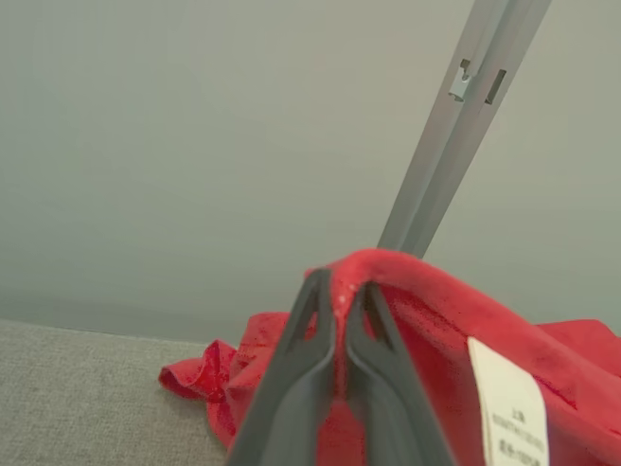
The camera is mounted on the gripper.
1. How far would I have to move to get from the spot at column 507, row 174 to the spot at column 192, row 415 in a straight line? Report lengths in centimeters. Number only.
42.3
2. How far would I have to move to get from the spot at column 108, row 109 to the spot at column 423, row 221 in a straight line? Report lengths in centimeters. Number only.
34.4
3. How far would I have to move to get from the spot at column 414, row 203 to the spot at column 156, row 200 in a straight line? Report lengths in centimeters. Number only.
27.8
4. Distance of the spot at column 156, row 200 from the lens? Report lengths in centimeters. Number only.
49.8
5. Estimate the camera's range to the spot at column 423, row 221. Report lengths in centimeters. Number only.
52.4
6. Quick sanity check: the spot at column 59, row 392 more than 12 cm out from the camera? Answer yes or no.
yes
